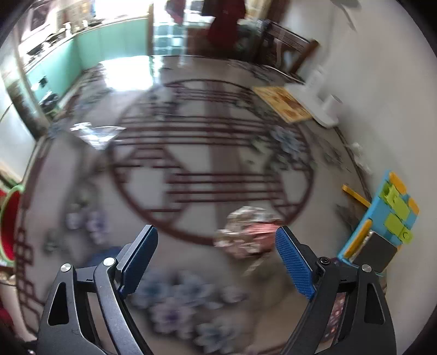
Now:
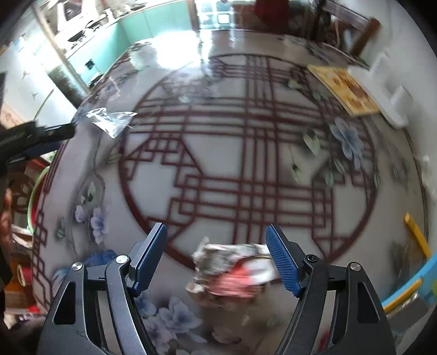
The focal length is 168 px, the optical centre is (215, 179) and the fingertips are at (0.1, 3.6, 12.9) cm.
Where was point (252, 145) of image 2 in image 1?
[217, 149]
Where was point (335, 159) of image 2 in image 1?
[277, 154]
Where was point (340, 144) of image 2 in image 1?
[280, 144]
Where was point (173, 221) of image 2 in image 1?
[169, 208]
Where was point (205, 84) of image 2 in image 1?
[175, 106]
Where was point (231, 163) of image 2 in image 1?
[206, 163]
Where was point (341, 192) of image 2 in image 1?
[286, 175]
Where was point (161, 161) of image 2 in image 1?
[150, 166]
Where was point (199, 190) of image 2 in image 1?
[186, 183]
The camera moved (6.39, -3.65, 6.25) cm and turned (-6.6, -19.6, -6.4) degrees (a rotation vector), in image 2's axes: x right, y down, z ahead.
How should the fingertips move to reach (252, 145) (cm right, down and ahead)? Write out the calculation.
In image 1: (217, 149)
Lens distortion: small
Corrected for the turn = (217, 149) rotated by (6.6, 19.6, 6.4) degrees = (283, 129)
Shift in x = 283 − 252 = 31 px
Pixels from centre = 283 − 215 = 68 px
Depth = (focal length × move right − pixels from centre × move ahead) / shift = (168 × 6.39 − 68 × 6.25) / 31 = (1073.52 − 425) / 31 = 648.52 / 31 = 20.9 cm
Right of the camera ≈ 4.7 cm
Down from the camera ≈ -4.3 cm
From the fingertips = (right, down, depth) − fingertips = (4.7, -4.3, 20.9) − (0.1, 3.6, 12.9) = (4.6, -7.9, 8.0) cm
Would closing now pinch that exact spot? no
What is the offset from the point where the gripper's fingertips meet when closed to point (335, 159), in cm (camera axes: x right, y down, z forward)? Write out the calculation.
In image 1: (277, 154)
Lens distortion: too large to triangulate
Depth by eye ≈ 19.4 cm
Right of the camera ≈ 17.2 cm
Down from the camera ≈ -2.8 cm
From the fingertips = (right, down, depth) − fingertips = (17.2, -2.8, 19.4) − (0.1, 3.6, 12.9) = (17.1, -6.4, 6.5) cm
Would closing now pinch that exact spot? no
